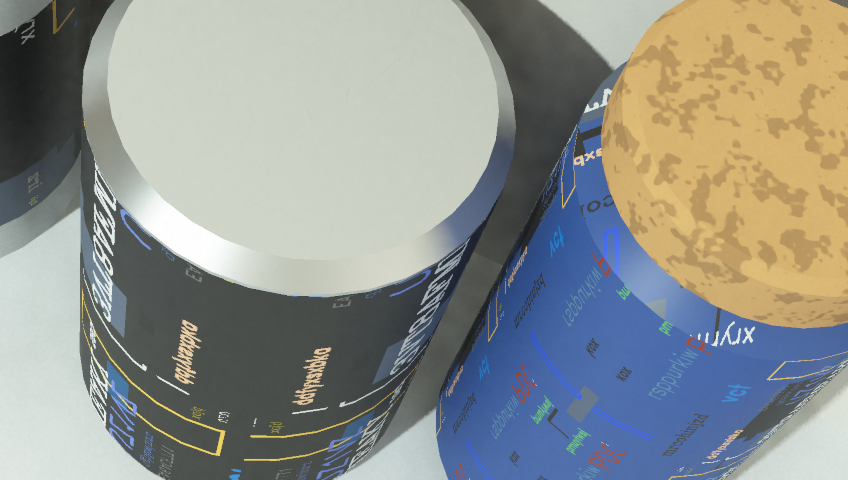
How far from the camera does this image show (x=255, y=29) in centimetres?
26.3

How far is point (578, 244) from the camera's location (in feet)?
0.83

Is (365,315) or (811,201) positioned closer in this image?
(811,201)

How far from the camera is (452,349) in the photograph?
1.197ft

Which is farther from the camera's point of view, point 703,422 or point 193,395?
point 193,395

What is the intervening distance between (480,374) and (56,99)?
0.10 meters

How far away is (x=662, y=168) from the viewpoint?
231mm

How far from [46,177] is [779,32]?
0.550ft

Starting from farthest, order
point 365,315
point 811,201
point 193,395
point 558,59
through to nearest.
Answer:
point 558,59, point 193,395, point 365,315, point 811,201

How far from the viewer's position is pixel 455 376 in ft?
1.09

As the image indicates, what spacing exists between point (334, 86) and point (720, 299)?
0.07m

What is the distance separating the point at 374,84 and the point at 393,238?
0.03 meters

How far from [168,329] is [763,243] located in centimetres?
10.4

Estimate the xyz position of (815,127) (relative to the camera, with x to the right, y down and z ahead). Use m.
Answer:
(0.061, -0.017, 0.240)

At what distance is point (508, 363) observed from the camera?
293 millimetres

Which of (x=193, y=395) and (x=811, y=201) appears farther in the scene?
(x=193, y=395)

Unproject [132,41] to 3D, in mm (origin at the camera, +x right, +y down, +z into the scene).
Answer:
(-48, -33, 257)

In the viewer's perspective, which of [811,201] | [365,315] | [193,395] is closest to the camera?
[811,201]

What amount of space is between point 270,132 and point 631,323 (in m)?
0.07

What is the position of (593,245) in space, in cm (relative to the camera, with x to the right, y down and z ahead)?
(2.7, 0.1, 24.7)

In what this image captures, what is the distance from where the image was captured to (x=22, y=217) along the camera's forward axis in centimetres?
34.4

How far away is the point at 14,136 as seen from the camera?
0.31 metres

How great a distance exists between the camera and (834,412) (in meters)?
0.37
